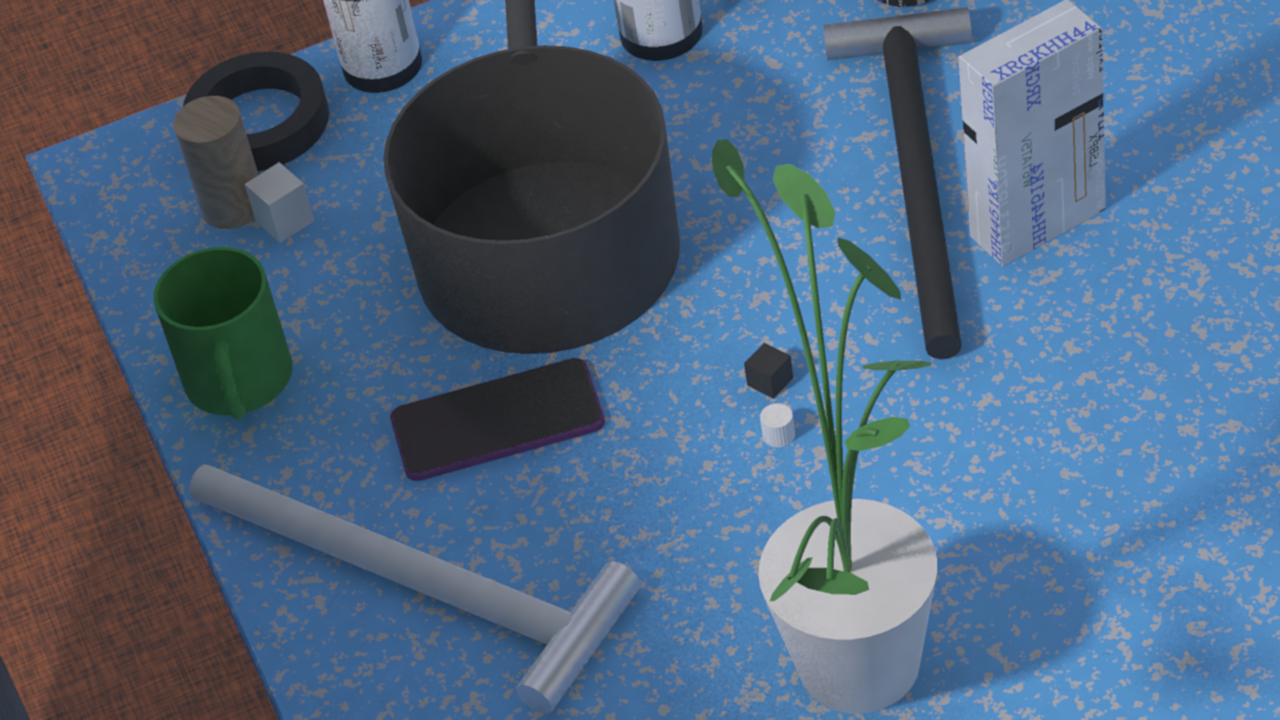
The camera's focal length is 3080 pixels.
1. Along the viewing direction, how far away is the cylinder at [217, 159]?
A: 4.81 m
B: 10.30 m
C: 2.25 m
C
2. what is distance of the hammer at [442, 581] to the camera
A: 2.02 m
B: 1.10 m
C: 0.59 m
A
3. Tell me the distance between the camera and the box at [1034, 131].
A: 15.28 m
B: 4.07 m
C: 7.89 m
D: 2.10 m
D
